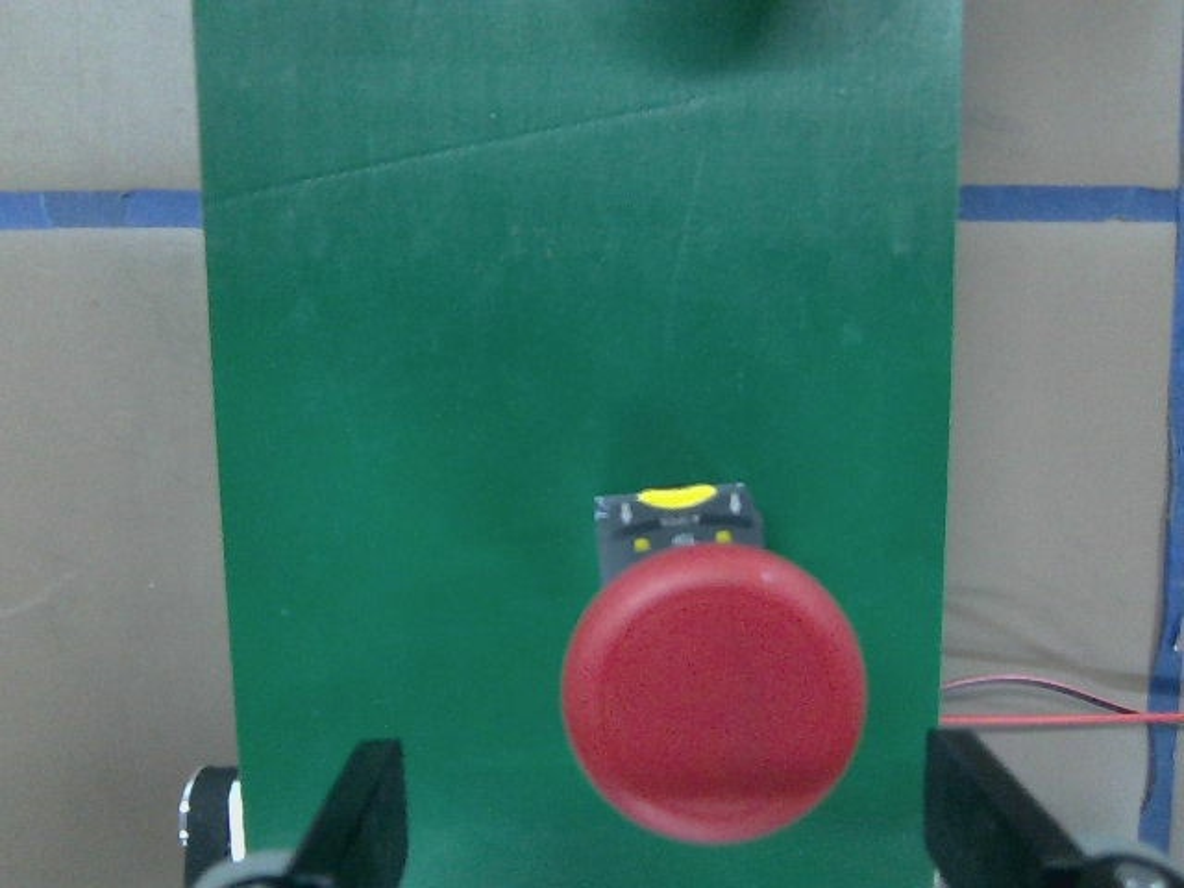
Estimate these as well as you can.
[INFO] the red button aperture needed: 56 millimetres
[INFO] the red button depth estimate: 153 millimetres
